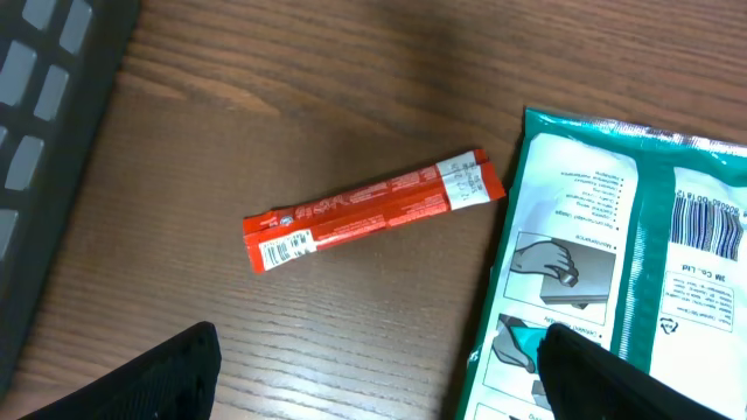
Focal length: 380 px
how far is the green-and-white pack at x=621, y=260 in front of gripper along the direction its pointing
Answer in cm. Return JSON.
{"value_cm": 9.6}
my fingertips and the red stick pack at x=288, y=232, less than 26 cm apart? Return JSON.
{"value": true}
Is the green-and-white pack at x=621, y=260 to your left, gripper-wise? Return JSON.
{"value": false}
